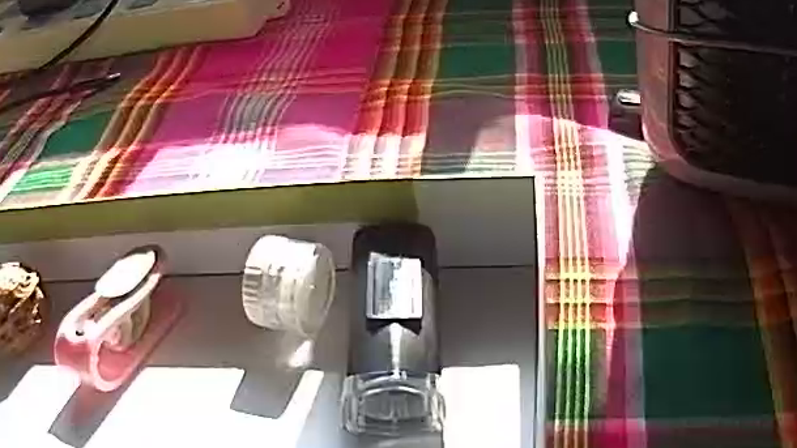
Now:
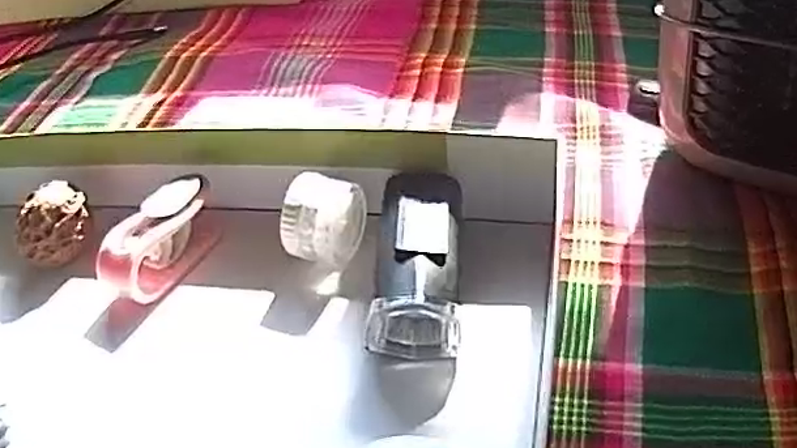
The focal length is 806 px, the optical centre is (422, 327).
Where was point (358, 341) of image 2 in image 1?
[335, 420]
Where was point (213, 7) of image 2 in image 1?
[166, 47]
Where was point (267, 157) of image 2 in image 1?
[225, 220]
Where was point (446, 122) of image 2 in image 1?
[414, 158]
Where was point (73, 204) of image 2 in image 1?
[27, 287]
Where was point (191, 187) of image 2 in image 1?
[147, 261]
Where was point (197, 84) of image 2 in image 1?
[153, 135]
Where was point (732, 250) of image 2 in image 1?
[732, 277]
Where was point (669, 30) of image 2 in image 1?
[646, 40]
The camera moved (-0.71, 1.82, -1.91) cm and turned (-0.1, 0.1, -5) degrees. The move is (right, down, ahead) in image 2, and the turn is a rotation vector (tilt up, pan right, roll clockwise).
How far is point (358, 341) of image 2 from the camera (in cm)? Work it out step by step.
Match in image 1: (335, 420)
Lens distortion: small
Without the rotation = (335, 420) rotated by (0.1, -0.1, 5) degrees = (326, 411)
Disparity in y = 411 - 341 = 70 px
Pixels from centre = 411 - 327 = 84 px
Depth = (focal length * move down - pixels from centre * move ahead) / disparity = (806 * 1.82 - 84 * (-1.91)) / 70 = (1466.92 - (-160.44)) / 70 = 1627.36 / 70 = 23.2 cm
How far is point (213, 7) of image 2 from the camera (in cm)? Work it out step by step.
Match in image 1: (166, 47)
Lens distortion: too large to triangulate
Estimated depth ~ 44.3 cm
